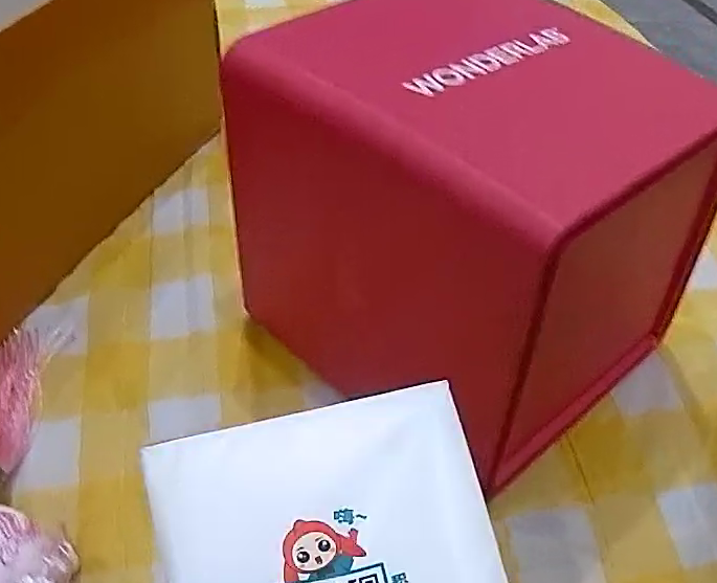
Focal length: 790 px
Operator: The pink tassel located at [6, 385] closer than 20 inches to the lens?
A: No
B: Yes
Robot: B
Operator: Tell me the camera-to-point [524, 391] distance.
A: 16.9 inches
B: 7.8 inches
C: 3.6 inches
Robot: B
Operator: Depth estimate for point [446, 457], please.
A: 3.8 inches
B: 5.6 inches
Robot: B
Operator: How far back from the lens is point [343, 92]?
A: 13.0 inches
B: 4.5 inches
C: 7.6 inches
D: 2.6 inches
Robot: C
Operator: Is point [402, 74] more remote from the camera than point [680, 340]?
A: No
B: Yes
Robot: A
